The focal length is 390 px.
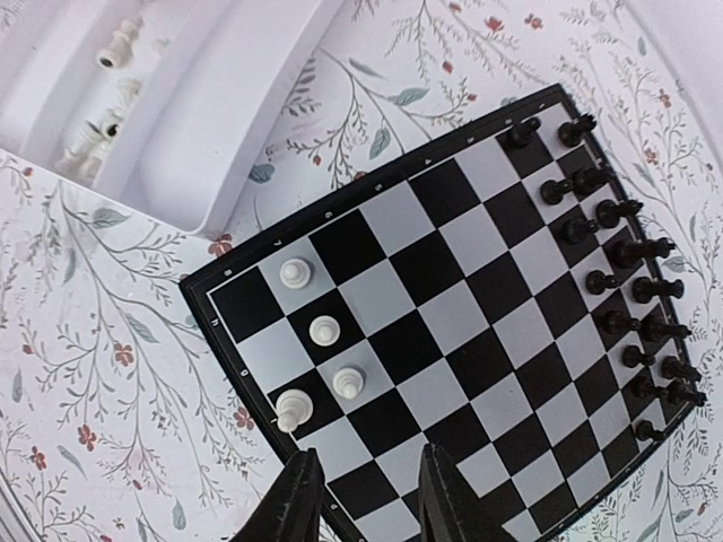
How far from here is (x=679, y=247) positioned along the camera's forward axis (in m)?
0.244

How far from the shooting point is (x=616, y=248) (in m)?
0.218

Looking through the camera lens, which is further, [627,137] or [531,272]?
[627,137]

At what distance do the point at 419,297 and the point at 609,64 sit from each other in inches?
10.44

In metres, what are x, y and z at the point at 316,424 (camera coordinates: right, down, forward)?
(-0.025, 0.085, 0.198)

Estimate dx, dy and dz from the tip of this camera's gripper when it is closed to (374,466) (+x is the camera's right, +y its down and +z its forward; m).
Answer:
(0.005, 0.060, 0.105)

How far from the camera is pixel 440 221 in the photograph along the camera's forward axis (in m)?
0.211

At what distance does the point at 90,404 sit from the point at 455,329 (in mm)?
241

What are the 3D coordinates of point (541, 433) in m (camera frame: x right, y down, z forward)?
(0.111, 0.102, 0.207)

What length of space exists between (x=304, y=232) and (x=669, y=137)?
32.0 cm

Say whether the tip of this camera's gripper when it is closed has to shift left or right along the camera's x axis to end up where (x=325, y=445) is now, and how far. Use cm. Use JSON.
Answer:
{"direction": "left", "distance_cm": 2.2}

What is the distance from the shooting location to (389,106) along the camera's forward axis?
0.231 meters

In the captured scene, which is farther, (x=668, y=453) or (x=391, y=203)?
(x=668, y=453)

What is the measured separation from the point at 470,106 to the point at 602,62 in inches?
5.81

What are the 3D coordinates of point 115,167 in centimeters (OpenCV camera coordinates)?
(-15.0, -6.1, 19.5)

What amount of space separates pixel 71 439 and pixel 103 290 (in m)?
0.114

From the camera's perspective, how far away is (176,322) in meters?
0.212

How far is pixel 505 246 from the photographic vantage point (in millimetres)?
213

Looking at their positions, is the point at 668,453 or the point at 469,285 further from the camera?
the point at 668,453

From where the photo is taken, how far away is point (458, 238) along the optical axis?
211 mm

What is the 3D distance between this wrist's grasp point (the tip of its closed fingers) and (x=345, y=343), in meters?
0.110

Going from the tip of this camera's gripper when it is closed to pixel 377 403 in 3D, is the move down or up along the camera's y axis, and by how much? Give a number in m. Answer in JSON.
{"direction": "down", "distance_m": 0.021}

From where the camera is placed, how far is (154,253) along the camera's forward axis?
214 mm

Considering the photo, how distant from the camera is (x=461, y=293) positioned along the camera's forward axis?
0.209 meters

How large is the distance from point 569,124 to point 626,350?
0.155m
